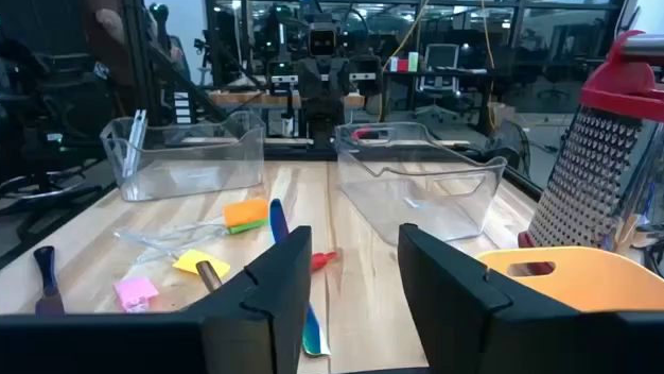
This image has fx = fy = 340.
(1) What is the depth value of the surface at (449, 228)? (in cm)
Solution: 45.5
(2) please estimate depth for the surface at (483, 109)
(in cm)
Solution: 467.5
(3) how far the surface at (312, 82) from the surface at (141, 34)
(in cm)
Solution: 36.6
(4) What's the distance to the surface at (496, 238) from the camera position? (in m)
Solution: 0.459
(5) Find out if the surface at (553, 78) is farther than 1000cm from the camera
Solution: no
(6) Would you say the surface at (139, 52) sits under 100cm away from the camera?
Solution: yes
